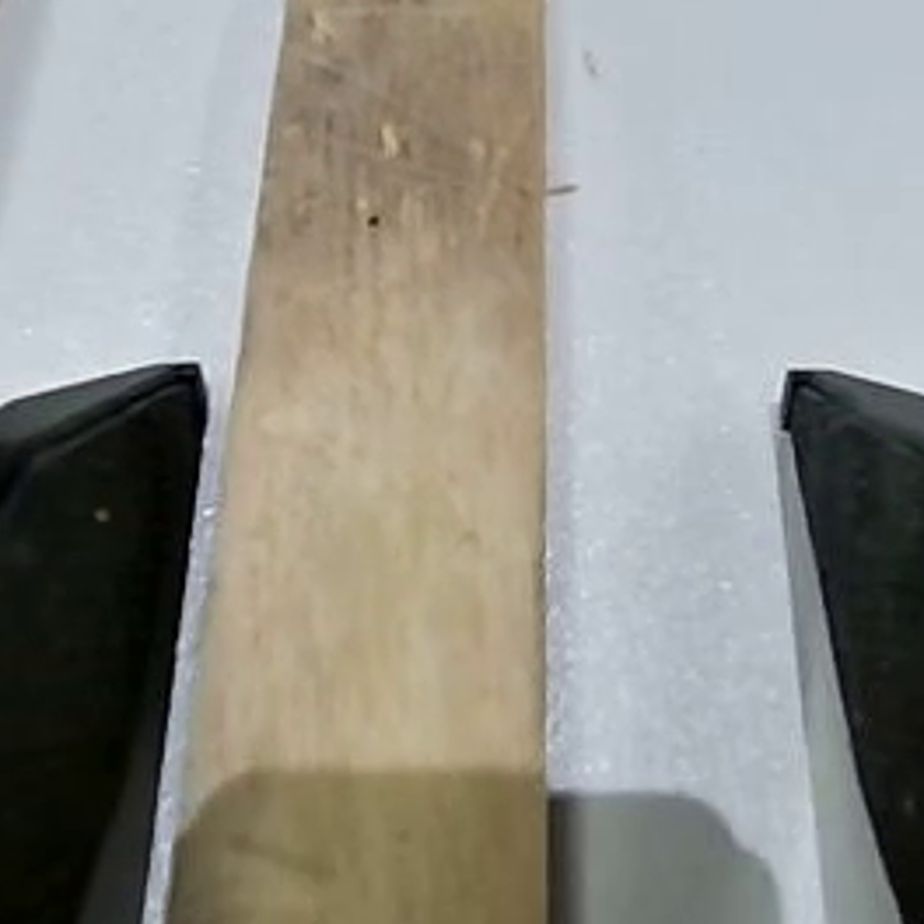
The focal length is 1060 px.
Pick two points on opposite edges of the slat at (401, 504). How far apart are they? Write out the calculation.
True size ≈ 2.5 cm
Endpoints: (222, 504), (540, 504)
Apparent size = 540 − 222 = 318 px
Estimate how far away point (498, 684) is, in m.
0.079
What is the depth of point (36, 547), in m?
0.071
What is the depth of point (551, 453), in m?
0.096
